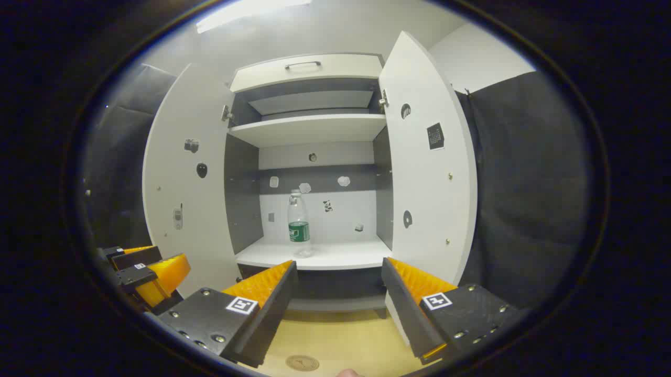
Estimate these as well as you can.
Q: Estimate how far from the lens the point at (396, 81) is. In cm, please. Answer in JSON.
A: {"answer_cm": 29.8}
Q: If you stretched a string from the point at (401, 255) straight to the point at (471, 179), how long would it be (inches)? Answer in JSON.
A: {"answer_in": 11.4}
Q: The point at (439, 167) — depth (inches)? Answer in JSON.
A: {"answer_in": 8.5}
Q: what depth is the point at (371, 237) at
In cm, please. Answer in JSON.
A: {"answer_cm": 64.4}
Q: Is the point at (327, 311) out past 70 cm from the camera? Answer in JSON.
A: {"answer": false}
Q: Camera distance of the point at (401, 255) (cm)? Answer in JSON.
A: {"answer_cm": 36.4}
